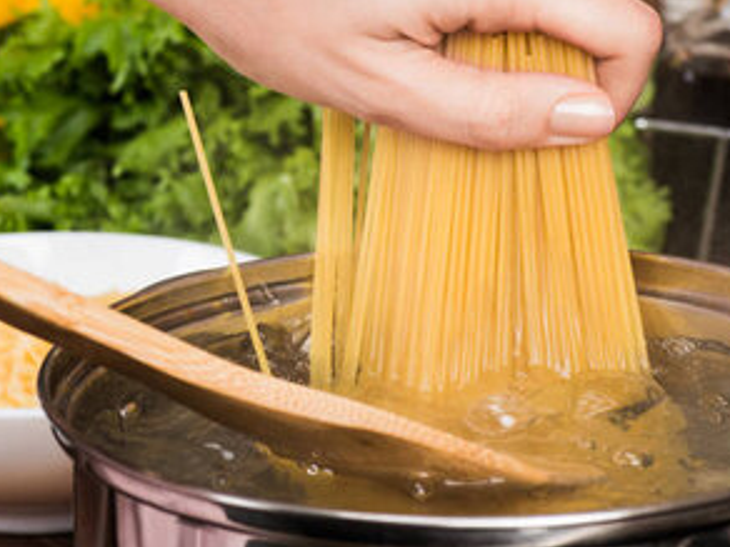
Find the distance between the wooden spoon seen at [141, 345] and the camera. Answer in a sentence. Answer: The wooden spoon seen at [141, 345] sits about 0.739m away.
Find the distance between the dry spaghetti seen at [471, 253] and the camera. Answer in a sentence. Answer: The dry spaghetti seen at [471, 253] sits about 0.801m away.
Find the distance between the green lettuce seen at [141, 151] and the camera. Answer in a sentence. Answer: The green lettuce seen at [141, 151] sits about 1.120m away.
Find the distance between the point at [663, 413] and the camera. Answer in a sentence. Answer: The point at [663, 413] sits about 0.781m away.
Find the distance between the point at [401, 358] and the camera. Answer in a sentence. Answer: The point at [401, 358] sits about 0.809m away.
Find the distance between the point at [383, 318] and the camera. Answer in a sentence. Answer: The point at [383, 318] sits about 0.811m away.
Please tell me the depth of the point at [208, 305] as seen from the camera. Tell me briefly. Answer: 0.820m.
